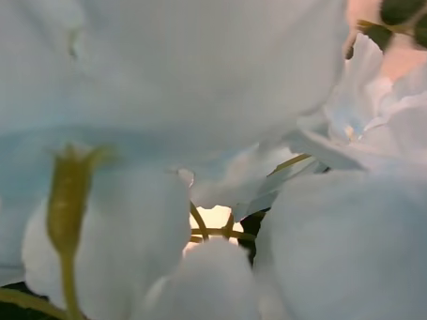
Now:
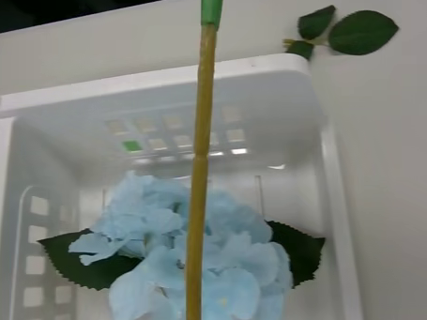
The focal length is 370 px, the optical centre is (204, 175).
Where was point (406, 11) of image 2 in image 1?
out of view
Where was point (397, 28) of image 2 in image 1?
out of view
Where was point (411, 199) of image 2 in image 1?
out of view
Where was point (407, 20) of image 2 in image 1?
out of view
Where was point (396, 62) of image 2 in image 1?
out of view
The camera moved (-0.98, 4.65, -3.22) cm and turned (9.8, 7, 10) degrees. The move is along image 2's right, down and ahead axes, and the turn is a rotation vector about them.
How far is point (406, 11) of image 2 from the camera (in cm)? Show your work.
Match in image 1: out of view, so can't triangulate
Depth by eye ≈ 38.3 cm
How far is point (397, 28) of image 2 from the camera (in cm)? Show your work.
Match in image 1: out of view, so can't triangulate
Depth by eye ≈ 37.7 cm
